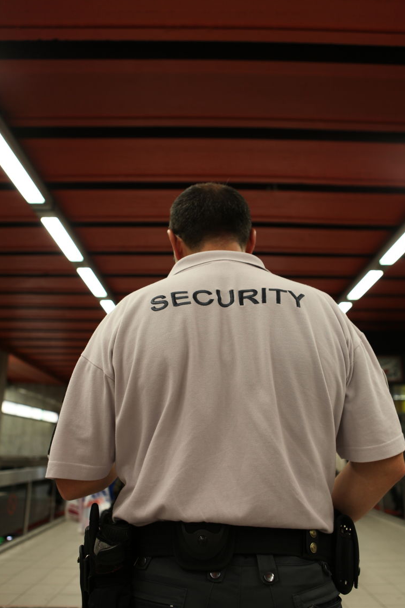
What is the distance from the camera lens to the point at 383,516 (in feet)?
31.2

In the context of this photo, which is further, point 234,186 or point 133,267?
point 133,267

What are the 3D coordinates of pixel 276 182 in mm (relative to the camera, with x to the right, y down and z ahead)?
(757, -1250, 4906)

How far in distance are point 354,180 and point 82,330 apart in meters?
7.67

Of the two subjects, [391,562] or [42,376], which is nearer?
[391,562]

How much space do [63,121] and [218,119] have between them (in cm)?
129

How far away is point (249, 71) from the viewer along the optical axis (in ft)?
11.2

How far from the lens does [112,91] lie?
3.64m

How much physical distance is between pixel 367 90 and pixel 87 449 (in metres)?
3.52

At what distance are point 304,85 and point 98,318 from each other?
282 inches

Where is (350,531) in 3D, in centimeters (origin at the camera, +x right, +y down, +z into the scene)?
(32, 50, 102)

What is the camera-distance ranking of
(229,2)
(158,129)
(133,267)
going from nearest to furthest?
(229,2)
(158,129)
(133,267)

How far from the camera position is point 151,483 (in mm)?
959

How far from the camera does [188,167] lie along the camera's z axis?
4667 mm

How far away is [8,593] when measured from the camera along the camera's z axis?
15.4 ft

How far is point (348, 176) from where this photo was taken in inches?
187

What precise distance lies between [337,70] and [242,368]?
311 centimetres

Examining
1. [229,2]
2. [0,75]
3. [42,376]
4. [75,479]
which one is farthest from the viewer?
[42,376]

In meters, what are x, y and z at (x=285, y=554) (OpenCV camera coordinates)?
(0.16, 0.49, 0.90)

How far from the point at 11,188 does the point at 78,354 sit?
29.5ft

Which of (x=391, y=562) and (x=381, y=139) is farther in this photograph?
(x=391, y=562)

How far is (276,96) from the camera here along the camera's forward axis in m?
3.67

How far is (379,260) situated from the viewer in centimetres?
656
